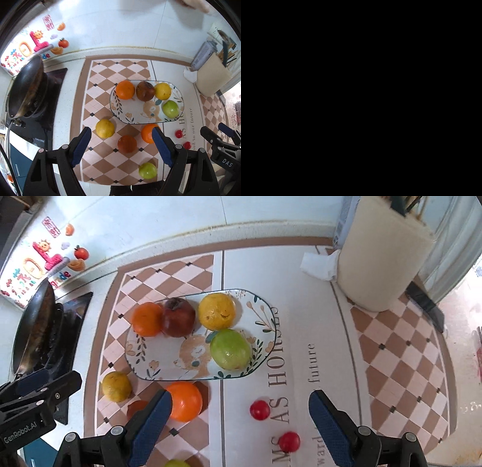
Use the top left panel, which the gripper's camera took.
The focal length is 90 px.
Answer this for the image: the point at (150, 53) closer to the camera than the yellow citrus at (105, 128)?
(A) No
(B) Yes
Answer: A
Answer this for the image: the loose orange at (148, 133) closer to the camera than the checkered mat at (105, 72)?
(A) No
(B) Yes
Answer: B
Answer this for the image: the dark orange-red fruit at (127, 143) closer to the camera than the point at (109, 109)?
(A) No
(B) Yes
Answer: B
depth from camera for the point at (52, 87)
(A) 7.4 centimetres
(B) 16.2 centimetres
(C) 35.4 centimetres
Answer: C
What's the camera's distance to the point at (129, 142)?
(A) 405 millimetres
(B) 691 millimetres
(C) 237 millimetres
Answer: C
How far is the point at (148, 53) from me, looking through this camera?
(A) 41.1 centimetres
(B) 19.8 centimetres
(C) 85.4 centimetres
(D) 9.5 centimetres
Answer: A
